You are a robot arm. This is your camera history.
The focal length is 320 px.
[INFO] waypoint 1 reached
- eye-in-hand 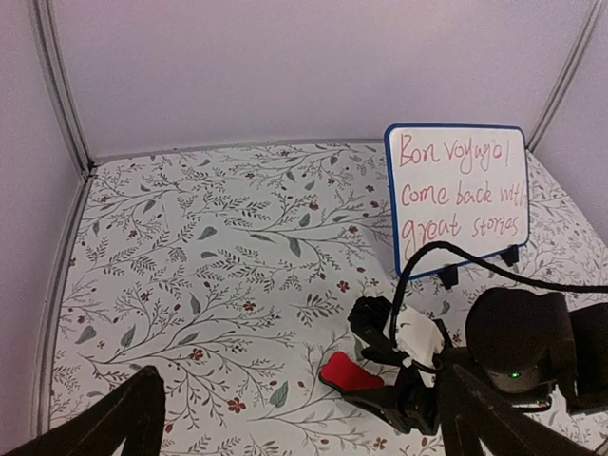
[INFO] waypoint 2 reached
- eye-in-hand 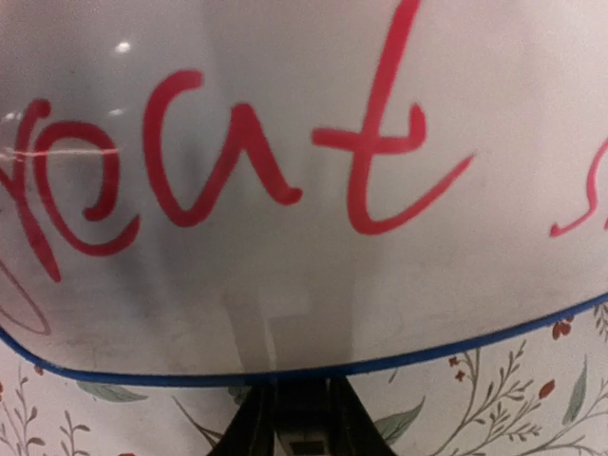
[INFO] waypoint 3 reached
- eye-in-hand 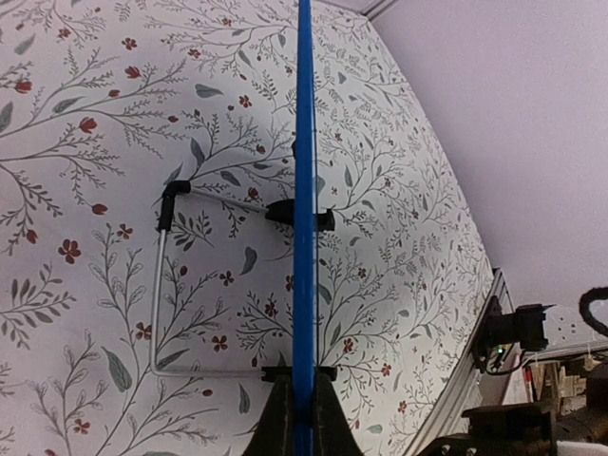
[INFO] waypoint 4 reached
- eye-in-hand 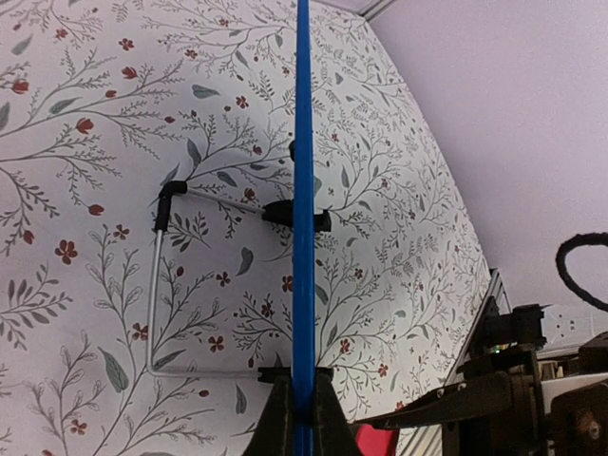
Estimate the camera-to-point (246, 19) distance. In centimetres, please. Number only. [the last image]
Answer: 38.6
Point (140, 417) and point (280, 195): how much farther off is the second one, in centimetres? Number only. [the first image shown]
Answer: 45.4
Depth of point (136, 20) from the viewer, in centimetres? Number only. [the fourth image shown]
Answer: 27.2
